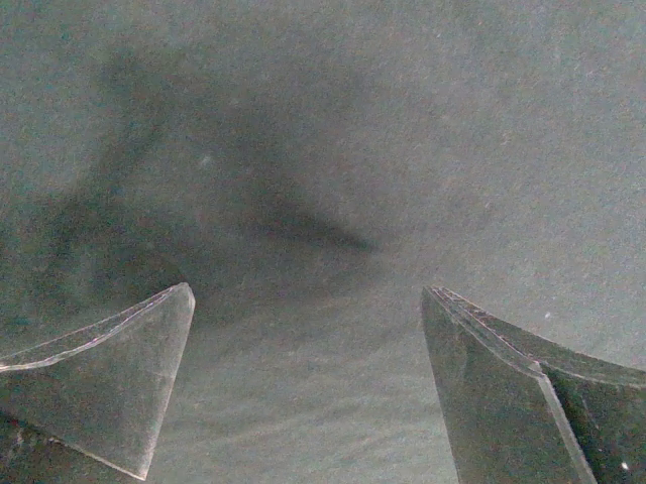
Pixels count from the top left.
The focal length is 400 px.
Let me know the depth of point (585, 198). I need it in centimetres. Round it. About 19 centimetres.
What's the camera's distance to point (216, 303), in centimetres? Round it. About 16 centimetres.
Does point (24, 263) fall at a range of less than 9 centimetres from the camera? No.
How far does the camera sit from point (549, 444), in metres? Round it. About 0.07 metres.
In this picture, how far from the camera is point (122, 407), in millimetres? About 97 millimetres.
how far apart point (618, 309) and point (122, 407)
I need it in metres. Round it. About 0.26 metres.
